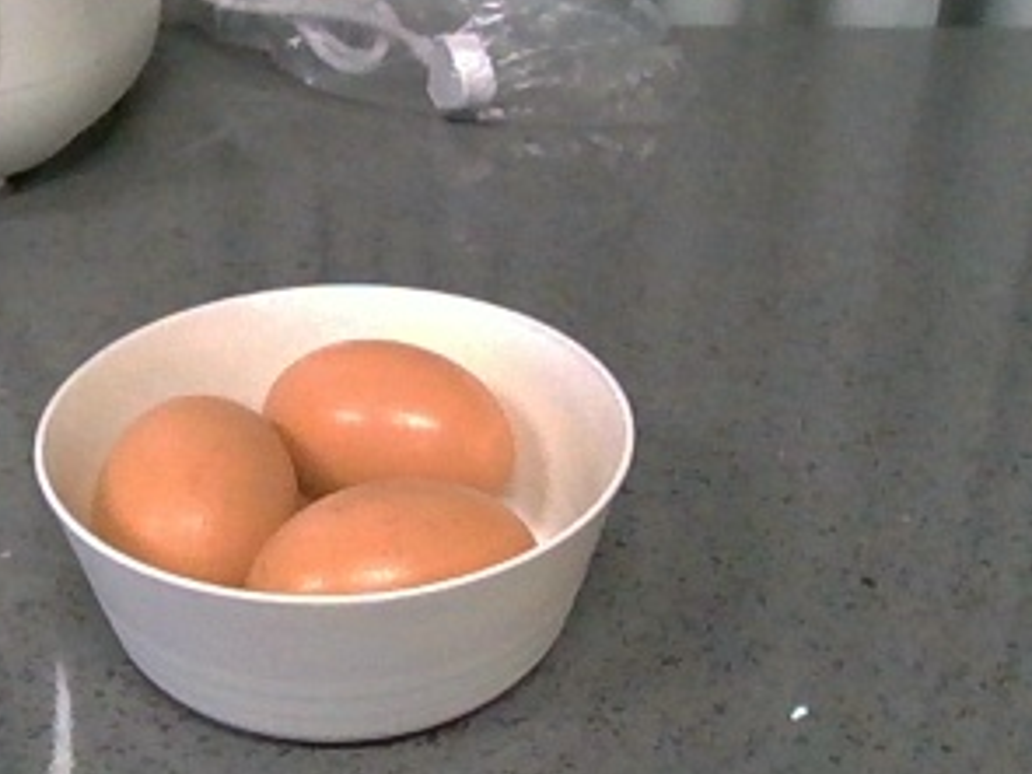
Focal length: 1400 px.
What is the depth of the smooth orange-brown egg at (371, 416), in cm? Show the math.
Actual size: about 5.2 cm
Opposite edges: (271, 416), (509, 416)
Apparent size = 509 - 271 = 238 px
Distance from the camera = focal length * actual size / apparent size = 1400 * 5.2 / 238 = 30.6 cm
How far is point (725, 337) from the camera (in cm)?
40.9
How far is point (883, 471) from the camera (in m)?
0.346
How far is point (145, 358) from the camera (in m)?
0.306
